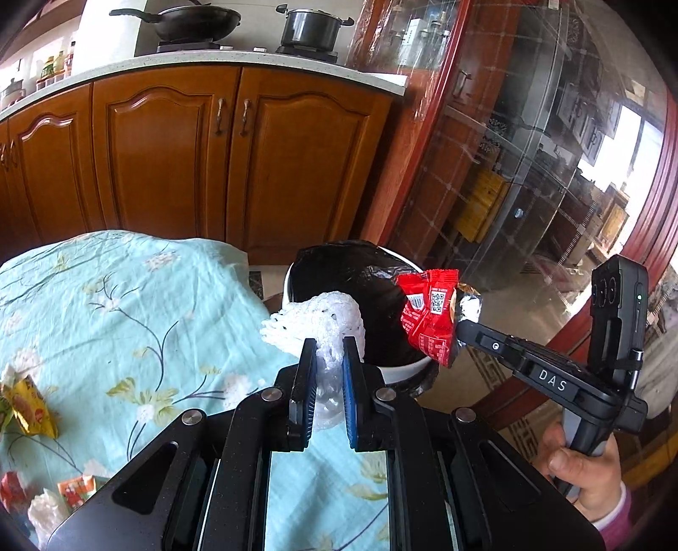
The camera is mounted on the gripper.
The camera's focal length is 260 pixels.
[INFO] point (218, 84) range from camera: 499 millimeters
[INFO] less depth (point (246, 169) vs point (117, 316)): point (117, 316)
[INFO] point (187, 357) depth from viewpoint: 218 millimeters
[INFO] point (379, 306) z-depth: 403 millimeters
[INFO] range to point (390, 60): 756 millimeters
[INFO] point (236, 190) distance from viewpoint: 741 millimeters
